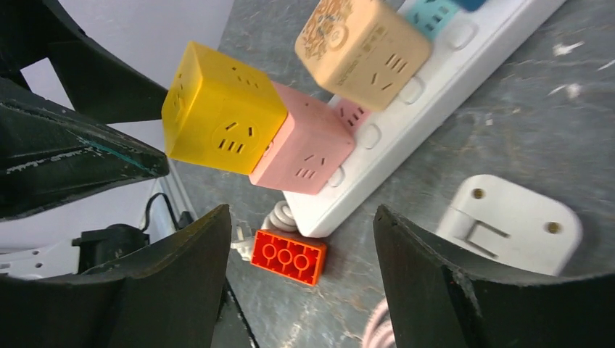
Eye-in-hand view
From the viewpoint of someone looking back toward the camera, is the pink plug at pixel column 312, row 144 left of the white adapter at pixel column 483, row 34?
no

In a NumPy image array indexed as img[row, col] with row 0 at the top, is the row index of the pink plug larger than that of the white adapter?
yes

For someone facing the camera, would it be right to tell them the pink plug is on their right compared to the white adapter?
yes

